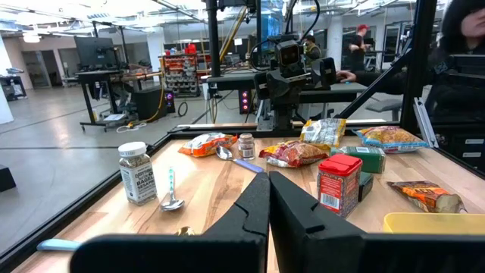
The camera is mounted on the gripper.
[request] For someone behind the camera facing the same way, is the lid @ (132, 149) on their right-hand side?
[reply] no
[request] For the slowest grab of the lid, should the gripper parked at the right or left edge of the picture be used?
[reply] right
[request] Relative to the light-blue handle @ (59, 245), is steering to the left a move away from or toward it?
[reply] toward
